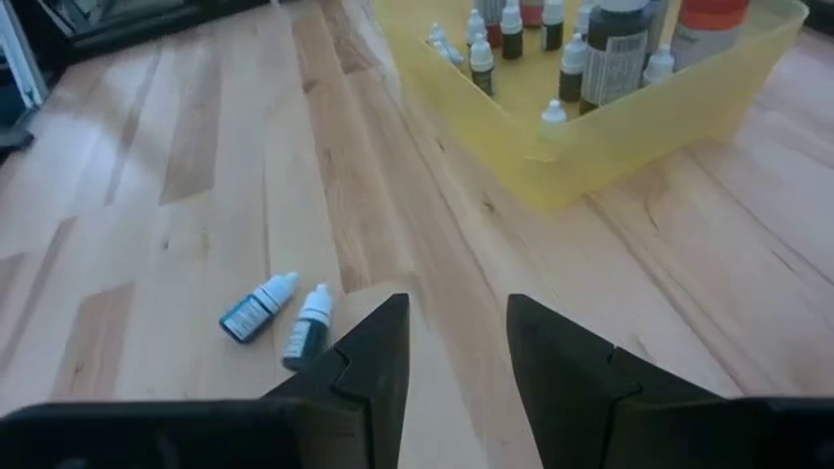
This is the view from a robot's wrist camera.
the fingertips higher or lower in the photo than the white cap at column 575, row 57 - lower
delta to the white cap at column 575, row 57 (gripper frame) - right by 99mm / up by 69mm / forward by 229mm
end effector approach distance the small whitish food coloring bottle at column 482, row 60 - 256mm
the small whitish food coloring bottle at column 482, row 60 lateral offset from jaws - right by 38mm
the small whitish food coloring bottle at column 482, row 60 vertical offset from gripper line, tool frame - up by 68mm
